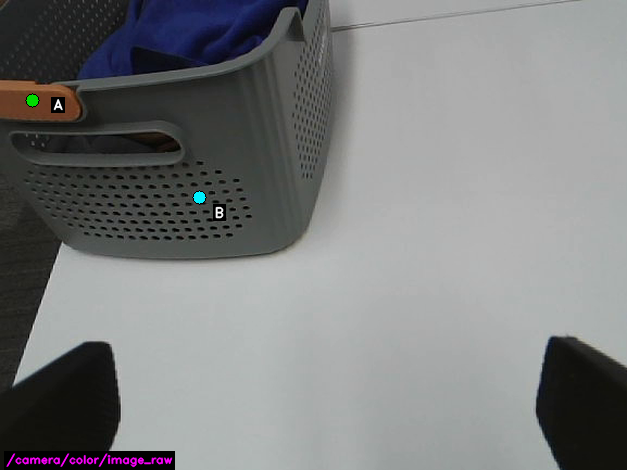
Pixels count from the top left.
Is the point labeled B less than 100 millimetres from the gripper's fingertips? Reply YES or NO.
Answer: NO
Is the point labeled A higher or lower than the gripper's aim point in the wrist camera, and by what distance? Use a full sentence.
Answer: To bring the jaws onto the point labeled A vertically in the wrist view, the gripper should travel 34 millimetres up.
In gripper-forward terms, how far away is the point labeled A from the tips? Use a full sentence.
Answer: Along where the gripper points, the separation between its tips and the point labeled A is 230 millimetres.
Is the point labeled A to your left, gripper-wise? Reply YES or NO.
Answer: YES
